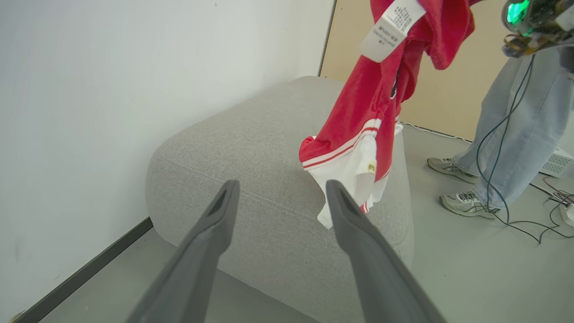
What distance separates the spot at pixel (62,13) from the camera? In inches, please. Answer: Depth: 12.4 inches.
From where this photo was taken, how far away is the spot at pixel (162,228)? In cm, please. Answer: It's roughly 48.3 centimetres from the lens.
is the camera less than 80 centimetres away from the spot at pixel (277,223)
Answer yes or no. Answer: Yes.
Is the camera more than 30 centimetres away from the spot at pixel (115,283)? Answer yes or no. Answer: Yes.
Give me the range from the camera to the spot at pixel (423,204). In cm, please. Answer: About 94.9 centimetres from the camera.
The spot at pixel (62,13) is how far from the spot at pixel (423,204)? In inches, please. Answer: Estimated: 48.0 inches.
